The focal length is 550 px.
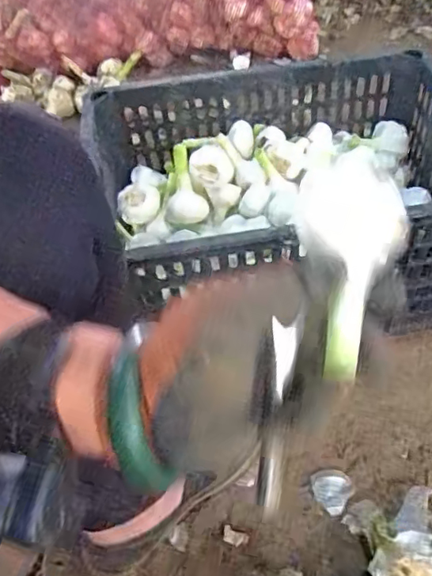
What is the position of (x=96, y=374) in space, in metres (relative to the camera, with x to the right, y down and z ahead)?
(-0.053, 0.040, 0.259)

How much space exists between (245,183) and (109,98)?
7.93 inches

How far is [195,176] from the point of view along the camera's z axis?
2.206ft

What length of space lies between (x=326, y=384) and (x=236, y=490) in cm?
16.1

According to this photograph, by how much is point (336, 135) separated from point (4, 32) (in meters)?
0.764

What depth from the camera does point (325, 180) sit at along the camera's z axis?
0.691 metres

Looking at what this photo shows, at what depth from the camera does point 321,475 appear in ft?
1.935

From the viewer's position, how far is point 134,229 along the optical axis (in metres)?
0.700

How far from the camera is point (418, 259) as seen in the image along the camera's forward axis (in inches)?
23.05

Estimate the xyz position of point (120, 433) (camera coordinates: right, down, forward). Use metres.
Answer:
(-0.040, 0.064, 0.243)

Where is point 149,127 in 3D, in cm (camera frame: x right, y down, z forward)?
(-8.3, -21.0, 72.8)

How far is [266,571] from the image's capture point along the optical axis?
54.3cm

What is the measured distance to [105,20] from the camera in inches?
43.31

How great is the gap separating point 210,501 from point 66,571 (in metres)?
0.157

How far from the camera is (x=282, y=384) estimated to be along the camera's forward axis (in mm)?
272

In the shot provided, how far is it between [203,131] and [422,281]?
1.120ft

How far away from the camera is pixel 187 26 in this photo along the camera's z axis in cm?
106.9

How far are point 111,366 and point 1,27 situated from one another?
1.073 meters
